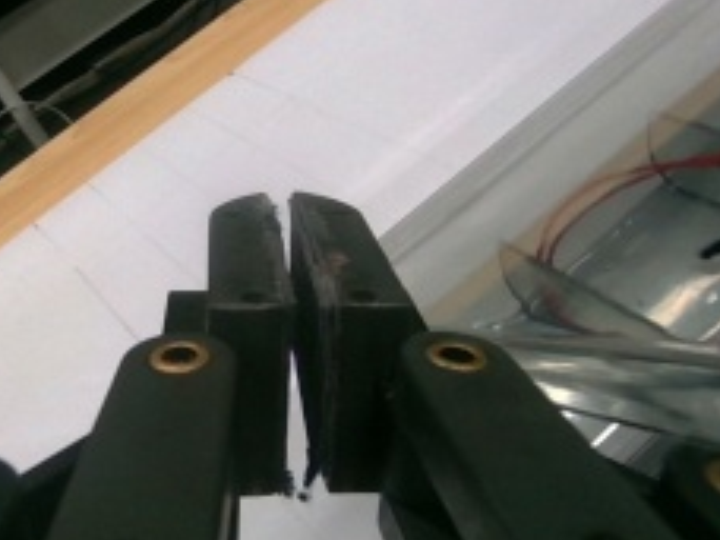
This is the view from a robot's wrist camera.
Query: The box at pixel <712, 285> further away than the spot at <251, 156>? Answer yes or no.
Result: No
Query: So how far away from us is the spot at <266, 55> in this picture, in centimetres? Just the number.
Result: 34.2
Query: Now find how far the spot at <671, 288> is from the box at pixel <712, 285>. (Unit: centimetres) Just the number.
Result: 0.9
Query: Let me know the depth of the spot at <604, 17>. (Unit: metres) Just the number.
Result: 0.289
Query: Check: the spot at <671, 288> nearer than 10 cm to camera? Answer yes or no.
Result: No
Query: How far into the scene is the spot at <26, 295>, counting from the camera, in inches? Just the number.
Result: 10.5
